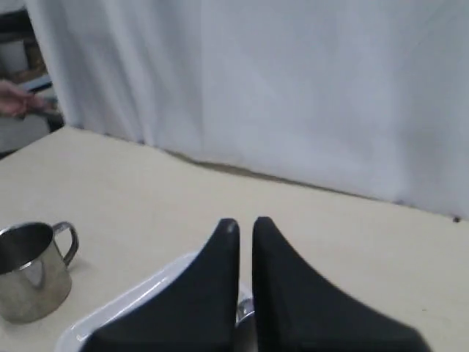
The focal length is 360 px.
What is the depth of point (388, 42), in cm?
44.6
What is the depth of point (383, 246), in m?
0.483
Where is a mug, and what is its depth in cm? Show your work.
Position in the image: (34, 276)
Opposite edges: (39, 222), (39, 318)
Apparent span = 318 - 222 = 96 px
Real span ≈ 11.0 cm
Distance = focal length · real span / apparent span = 360 · 11.0 / 96 = 41.2 cm
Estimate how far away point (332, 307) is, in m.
0.066
